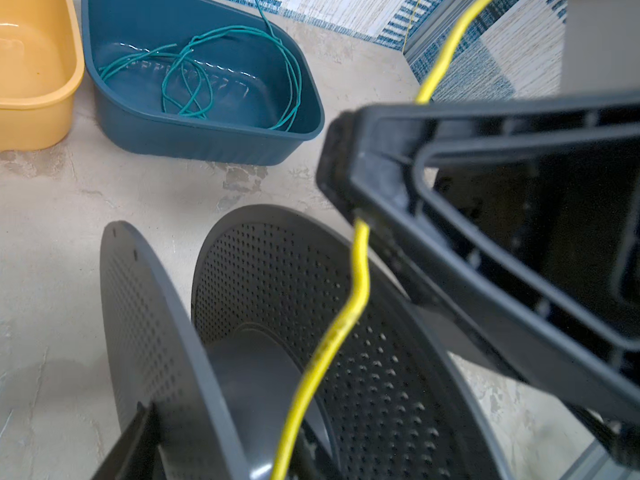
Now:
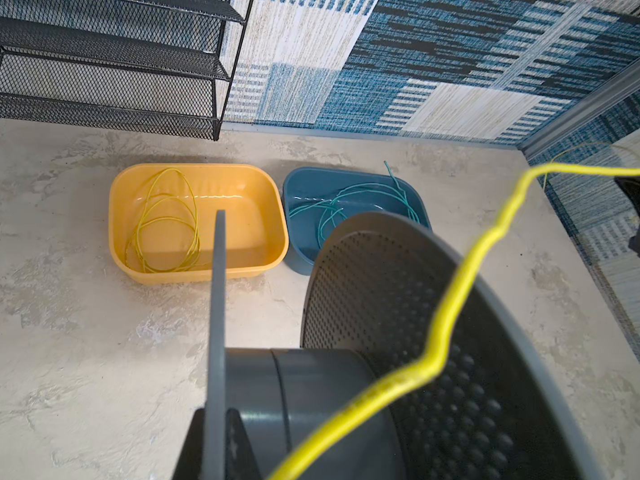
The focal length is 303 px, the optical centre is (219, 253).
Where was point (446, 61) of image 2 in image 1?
out of view
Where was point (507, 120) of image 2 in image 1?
[388, 9]
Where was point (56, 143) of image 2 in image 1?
out of view
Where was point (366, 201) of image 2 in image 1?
[235, 67]
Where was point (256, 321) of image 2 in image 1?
[44, 226]
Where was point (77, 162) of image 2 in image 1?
out of view
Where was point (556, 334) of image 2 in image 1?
hidden
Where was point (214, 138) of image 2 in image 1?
out of view
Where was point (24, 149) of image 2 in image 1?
out of view
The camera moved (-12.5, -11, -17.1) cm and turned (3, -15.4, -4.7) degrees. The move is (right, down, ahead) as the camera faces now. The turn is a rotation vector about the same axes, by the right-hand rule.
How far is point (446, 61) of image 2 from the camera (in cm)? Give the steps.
In image 1: out of view, so can't triangulate
Estimated depth ≈ 54.6 cm
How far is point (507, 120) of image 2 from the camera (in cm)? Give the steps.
In image 1: (388, 9)
Lens distortion: small, but non-square pixels can throw off triangulation
Estimated depth ≈ 67.8 cm
